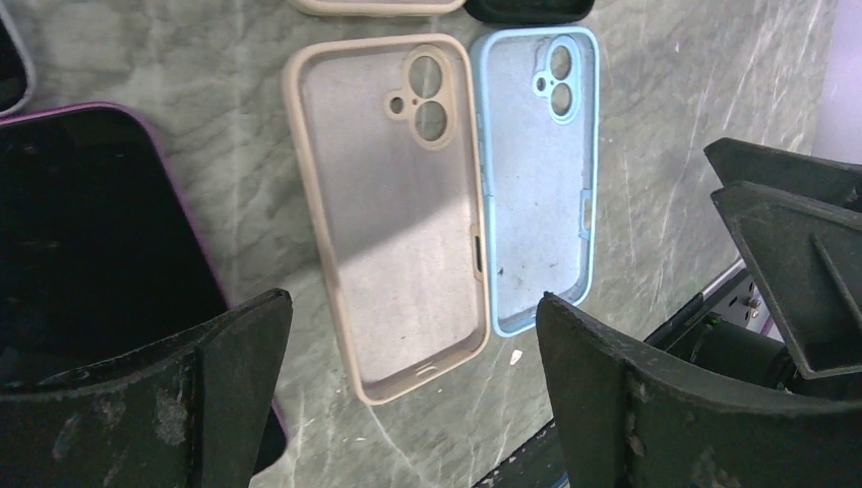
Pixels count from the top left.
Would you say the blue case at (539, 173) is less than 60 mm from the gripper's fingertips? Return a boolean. false
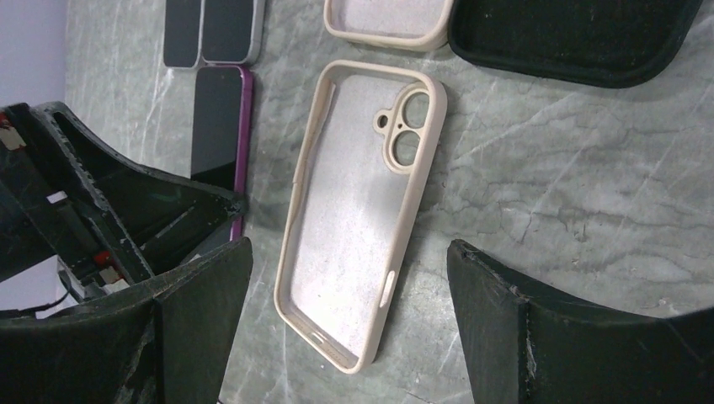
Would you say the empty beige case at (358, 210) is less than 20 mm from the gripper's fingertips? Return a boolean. false
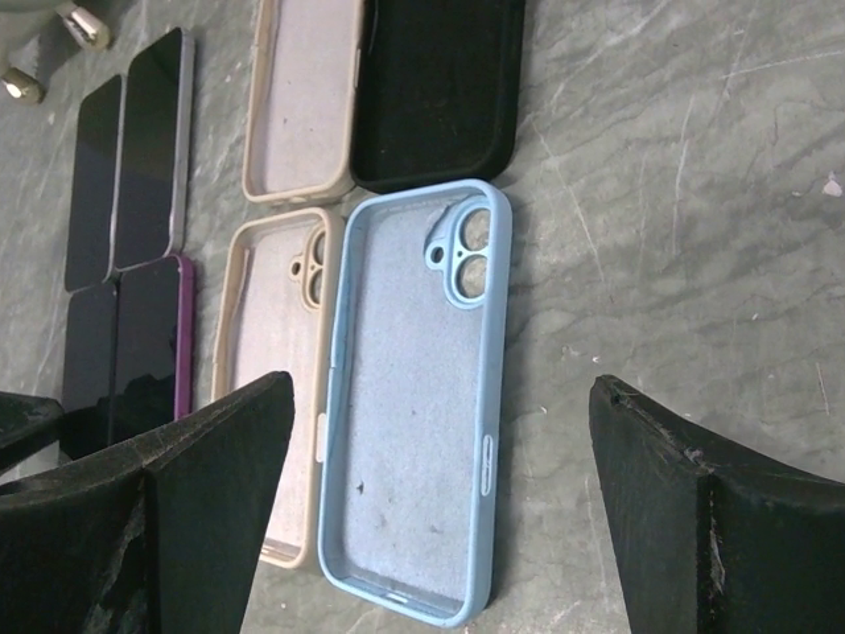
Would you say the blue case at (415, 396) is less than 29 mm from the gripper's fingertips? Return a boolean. false
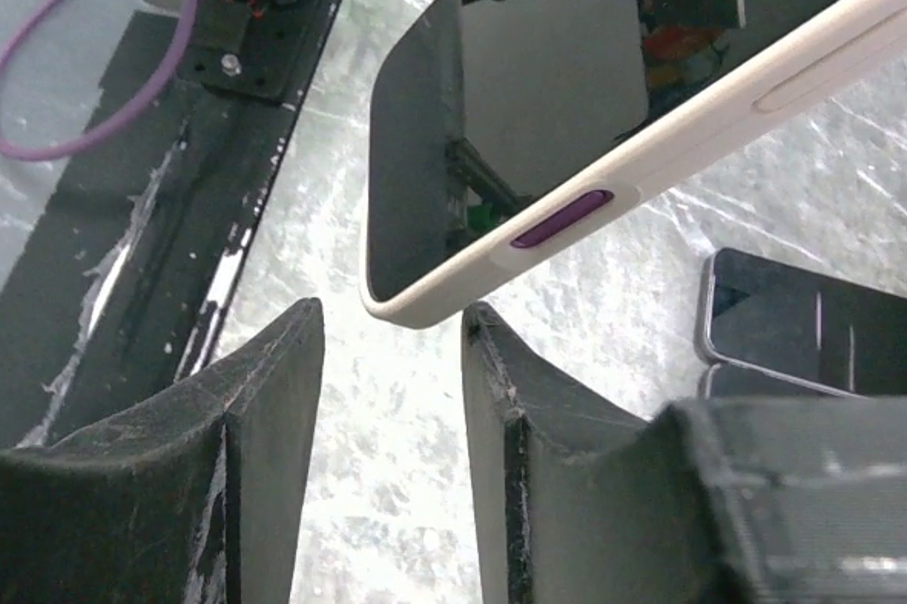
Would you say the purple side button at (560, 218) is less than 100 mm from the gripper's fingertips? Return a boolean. true
